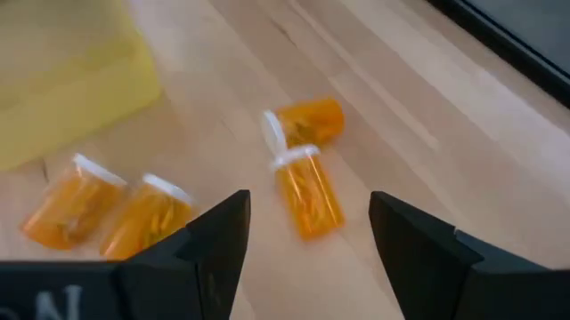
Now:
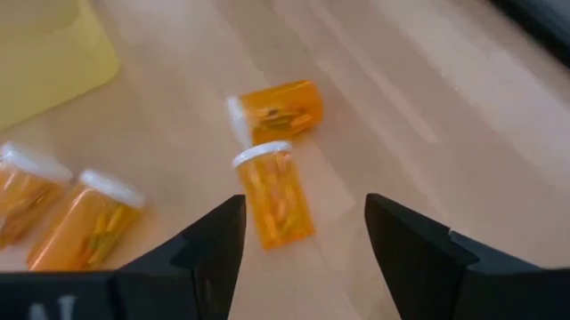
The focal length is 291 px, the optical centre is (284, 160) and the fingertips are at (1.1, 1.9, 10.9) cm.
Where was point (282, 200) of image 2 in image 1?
[314, 197]
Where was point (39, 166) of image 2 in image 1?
[105, 174]
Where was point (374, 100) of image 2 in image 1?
[383, 115]
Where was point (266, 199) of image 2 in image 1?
[301, 196]
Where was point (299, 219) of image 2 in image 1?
[329, 213]
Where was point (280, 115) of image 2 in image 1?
[309, 126]
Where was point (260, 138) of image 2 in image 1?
[292, 146]
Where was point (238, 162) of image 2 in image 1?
[275, 166]
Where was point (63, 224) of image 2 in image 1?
[132, 220]
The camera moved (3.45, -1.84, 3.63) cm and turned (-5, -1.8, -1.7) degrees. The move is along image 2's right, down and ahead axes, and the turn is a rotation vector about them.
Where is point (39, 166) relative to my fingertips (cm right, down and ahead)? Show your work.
Same point in image 1: (105, 174)
Lens distortion: small
Without the rotation = (105, 174) rotated by (5, 1.8, 1.7) degrees = (117, 143)
Disparity in x = 117 − 39 = 78 px
Pixels from centre = 117 − 284 = -167 px
Depth = (focal length × move right − pixels from centre × move ahead) / disparity = (291 × 3.45 − (-167) × 3.63) / 78 = (1003.95 − (-606.21)) / 78 = 1610.16 / 78 = 20.6 cm
Right of the camera ≈ -17.6 cm
Down from the camera ≈ 0.5 cm
From the fingertips = (right, down, depth) − fingertips = (-17.6, 0.5, 20.6) − (1.1, 1.9, 10.9) = (-18.7, -1.4, 9.7) cm
If I closed now, would that point be between the fingertips? no
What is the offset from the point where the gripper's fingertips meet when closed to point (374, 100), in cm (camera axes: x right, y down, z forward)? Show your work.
Same point in image 1: (383, 115)
Lens distortion: small
Without the rotation = (383, 115) rotated by (5, 1.8, 1.7) degrees = (397, 91)
Disparity in x = 397 − 374 = 23 px
Pixels from centre = 397 − 284 = 113 px
Depth = (focal length × move right − pixels from centre × move ahead) / disparity = (291 × 3.45 − 113 × 3.63) / 23 = (1003.95 − 410.19) / 23 = 593.76 / 23 = 25.8 cm
Right of the camera = (x − centre x) × depth / focal length = (374 − 284) × 25.8 / 291 = 8.0 cm
Down from the camera = (y − centre y) × depth / focal length = (100 − 160) × 25.8 / 291 = -5.3 cm
From the fingertips = (right, down, depth) − fingertips = (8.0, -5.3, 25.8) − (1.1, 1.9, 10.9) = (6.9, -7.2, 14.9) cm
If I closed now, would that point be between the fingertips? no
